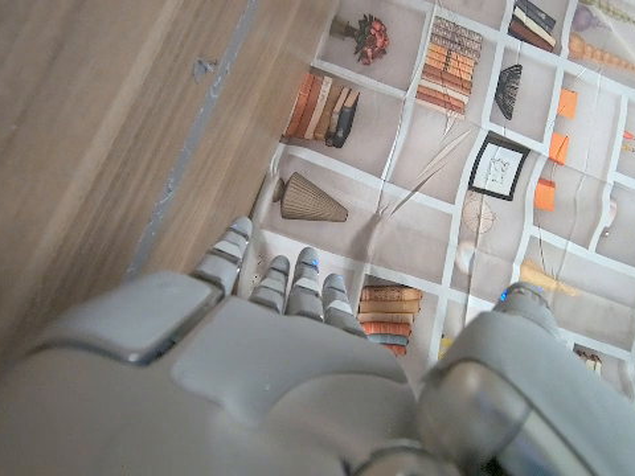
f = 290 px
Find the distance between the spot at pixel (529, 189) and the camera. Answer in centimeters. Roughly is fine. 57 centimeters
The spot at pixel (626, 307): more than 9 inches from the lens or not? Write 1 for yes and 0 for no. 1
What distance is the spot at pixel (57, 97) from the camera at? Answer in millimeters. 130 millimeters
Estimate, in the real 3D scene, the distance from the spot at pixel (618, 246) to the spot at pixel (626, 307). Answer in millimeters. 117 millimeters
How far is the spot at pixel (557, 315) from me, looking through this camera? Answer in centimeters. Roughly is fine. 55 centimeters
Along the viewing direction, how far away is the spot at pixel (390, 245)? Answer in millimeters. 529 millimeters
